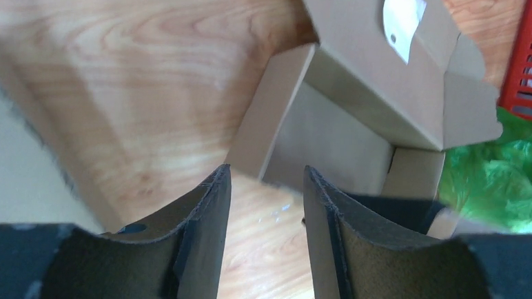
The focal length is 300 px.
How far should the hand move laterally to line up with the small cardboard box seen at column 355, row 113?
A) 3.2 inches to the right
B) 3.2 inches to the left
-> A
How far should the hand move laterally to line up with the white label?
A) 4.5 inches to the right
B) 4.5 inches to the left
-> A
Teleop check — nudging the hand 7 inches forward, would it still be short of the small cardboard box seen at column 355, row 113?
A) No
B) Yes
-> A
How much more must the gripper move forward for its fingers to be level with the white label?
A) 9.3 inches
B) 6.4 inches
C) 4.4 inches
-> B
